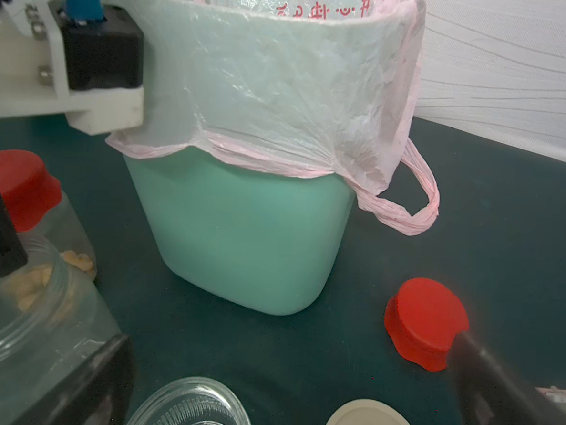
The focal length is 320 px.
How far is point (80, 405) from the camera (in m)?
0.072
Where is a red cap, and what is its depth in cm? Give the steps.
Pixel: (425, 313)
Opposite edges: (404, 357), (445, 286)
Span in the image = √((445 - 404)² + (357 - 286)²) = 82 px
Actual span ≈ 7.2 cm
Distance = focal length × actual span / span in the image = 320 × 7.2 / 82 = 28.1 cm
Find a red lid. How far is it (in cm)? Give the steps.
Pixel: (31, 190)
Opposite edges: (13, 150), (42, 217)
Span in the image = √((42 - 13)² + (217 - 150)²) = 73 px
Actual span ≈ 5.8 cm
Distance = focal length × actual span / span in the image = 320 × 5.8 / 73 = 25.4 cm
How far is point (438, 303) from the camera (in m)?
0.296
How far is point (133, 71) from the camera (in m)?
0.142
